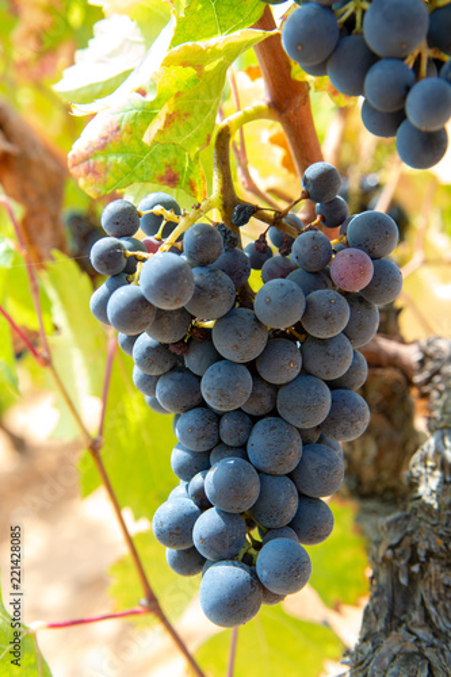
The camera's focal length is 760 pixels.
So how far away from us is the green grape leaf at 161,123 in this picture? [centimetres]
19.1 centimetres

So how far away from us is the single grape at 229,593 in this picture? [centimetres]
17.1 centimetres

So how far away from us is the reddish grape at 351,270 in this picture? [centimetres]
17.8 centimetres

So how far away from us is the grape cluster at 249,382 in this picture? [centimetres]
17.9 centimetres

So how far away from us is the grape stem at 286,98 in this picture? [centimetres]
21.5 centimetres

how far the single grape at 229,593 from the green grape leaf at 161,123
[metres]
0.115 metres

